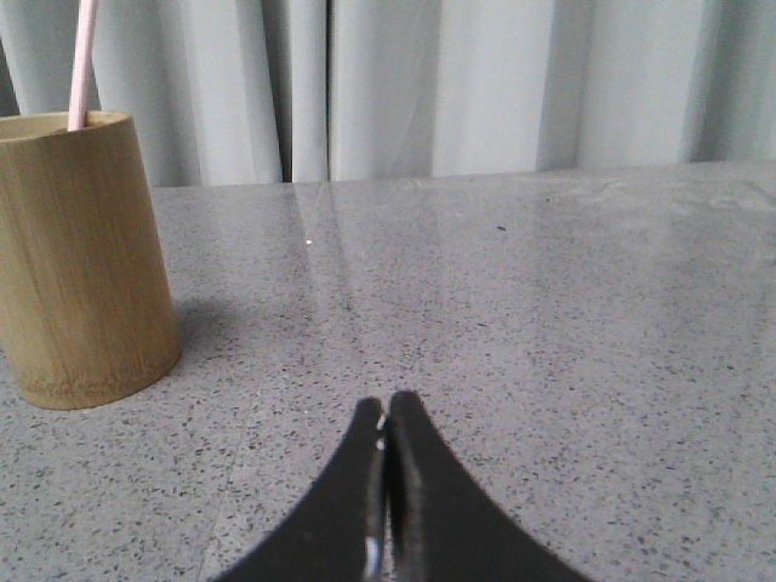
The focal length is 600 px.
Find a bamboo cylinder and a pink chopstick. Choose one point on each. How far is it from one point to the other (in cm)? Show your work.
Bamboo cylinder: at (90, 336), depth ≈ 27.3 cm
Pink chopstick: at (87, 35), depth ≈ 31.2 cm
Difference across the image ≈ 15.3 cm
Depth difference = 31.2 - 27.3 = 3.9 cm
Distance = √(difference across the image² + depth difference²) = √(15.3² + 3.9²) = 15.8 cm
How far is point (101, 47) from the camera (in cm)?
62.0
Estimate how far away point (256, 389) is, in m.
0.295
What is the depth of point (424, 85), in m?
0.669
